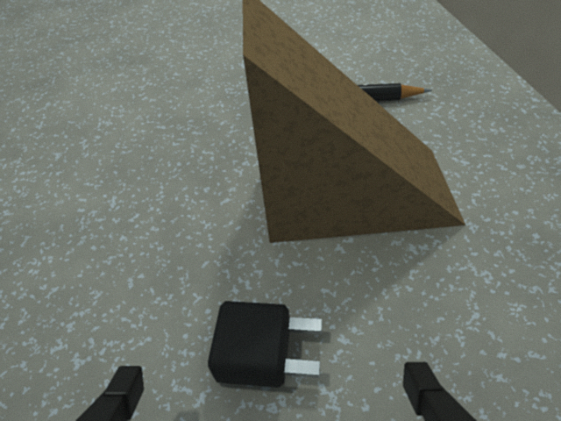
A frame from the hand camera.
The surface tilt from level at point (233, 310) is 1°.
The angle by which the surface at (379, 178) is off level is 90°.
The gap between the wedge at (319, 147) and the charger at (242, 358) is 5.3 cm.
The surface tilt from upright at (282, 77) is 44°.
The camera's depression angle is 48°.
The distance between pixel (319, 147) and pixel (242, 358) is 10.8 cm.
